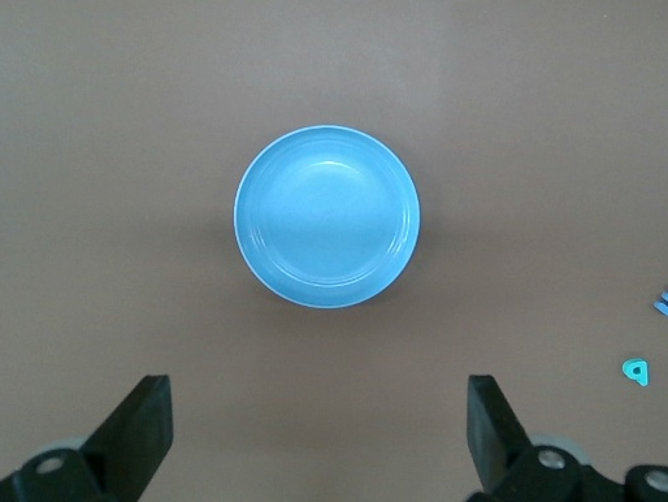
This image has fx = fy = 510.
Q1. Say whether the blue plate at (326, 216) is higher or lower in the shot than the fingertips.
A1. higher

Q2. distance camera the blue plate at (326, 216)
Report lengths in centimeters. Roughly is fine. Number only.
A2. 55

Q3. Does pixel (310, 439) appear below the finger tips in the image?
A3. yes

